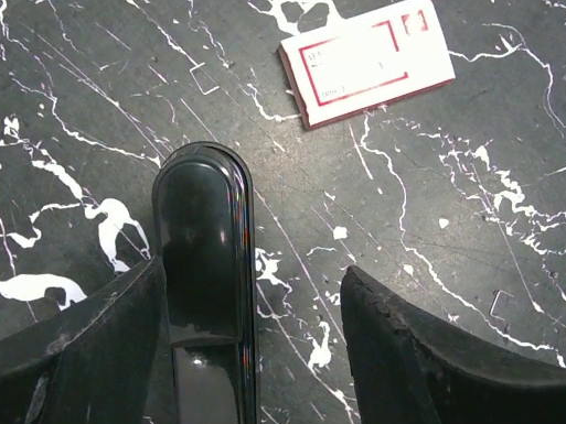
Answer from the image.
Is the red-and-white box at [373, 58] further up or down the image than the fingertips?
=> up
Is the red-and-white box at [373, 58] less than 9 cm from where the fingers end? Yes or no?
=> no
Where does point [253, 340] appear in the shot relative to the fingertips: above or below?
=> below
